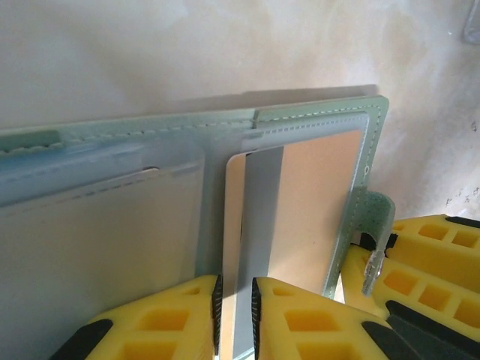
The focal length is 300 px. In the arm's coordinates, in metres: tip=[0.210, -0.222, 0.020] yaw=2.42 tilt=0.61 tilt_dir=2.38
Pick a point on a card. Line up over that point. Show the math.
Card: at (316, 209)
Going straight down, the gripper lands at: (233, 285)
Gap right in the picture ~ 0.038 m
Gap up in the picture ~ 0.015 m
Picture right, in the arm's axes = (cos(yaw), sin(yaw)) = (cos(2.42), sin(2.42)) = (-0.751, 0.661)
Picture up, in the arm's axes = (-sin(yaw), cos(yaw)) = (-0.661, -0.751)
Move = gap right * picture right + gap up * picture up = 0.038 * (-0.751, 0.661) + 0.015 * (-0.661, -0.751) = (-0.038, 0.014) m
New position = tip + move = (0.210, -0.222) + (-0.038, 0.014) = (0.172, -0.208) m
Length of the move = sqrt((-0.038)**2 + 0.014**2) = 0.040 m
Lined up before the move (within 0.02 m)? 0.040 >= 0.02, so no
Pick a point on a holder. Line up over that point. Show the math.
Holder: at (113, 150)
Going straight down, the gripper lands at: (233, 285)
Gap right in the picture ~ -0.027 m
Gap up in the picture ~ 0.051 m
Picture right, in the arm's axes = (cos(yaw), sin(yaw)) = (cos(2.42), sin(2.42)) = (-0.751, 0.661)
Picture up, in the arm's axes = (-sin(yaw), cos(yaw)) = (-0.661, -0.751)
Move = gap right * picture right + gap up * picture up = -0.027 * (-0.751, 0.661) + 0.051 * (-0.661, -0.751) = (-0.013, -0.056) m
New position = tip + move = (0.210, -0.222) + (-0.013, -0.056) = (0.197, -0.278) m
Length of the move = sqrt((-0.013)**2 + (-0.056)**2) = 0.057 m
Lined up before the move (within 0.02 m)? 0.057 >= 0.02, so no
